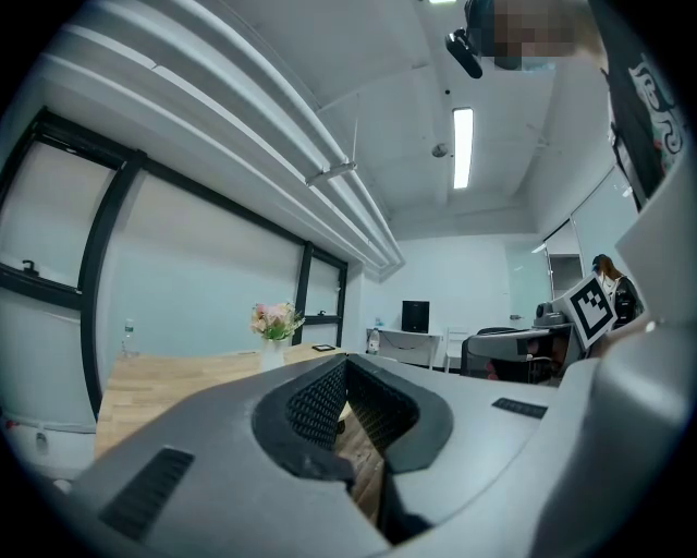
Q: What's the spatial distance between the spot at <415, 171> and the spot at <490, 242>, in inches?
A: 76.8 in
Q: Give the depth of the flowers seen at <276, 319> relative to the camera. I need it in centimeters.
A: 47.5 cm
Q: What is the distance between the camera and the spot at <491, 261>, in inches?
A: 97.1 in
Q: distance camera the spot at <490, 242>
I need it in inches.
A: 99.6 in
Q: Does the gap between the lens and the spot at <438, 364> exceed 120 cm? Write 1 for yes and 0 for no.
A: 1
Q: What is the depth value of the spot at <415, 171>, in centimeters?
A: 248.3 cm
